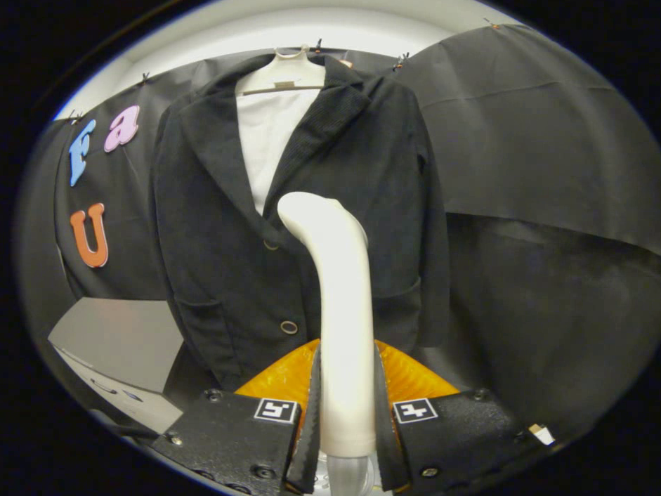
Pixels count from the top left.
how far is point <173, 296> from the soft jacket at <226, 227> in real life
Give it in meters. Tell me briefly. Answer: Estimated: 0.171 metres.
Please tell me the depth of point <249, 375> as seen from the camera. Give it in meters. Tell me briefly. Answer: It's about 0.271 metres away.
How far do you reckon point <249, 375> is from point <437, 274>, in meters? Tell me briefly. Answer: About 0.339 metres, straight-line.
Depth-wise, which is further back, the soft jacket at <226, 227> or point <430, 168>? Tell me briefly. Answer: Point <430, 168> is further.
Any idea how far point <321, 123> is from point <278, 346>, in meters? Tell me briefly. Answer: They're about 0.324 metres apart.
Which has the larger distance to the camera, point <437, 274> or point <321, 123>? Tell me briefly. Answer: Point <437, 274> is the farther one.
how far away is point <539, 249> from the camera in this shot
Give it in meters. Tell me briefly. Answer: It's 0.312 metres away.
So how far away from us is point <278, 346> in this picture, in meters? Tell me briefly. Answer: Roughly 0.271 metres.
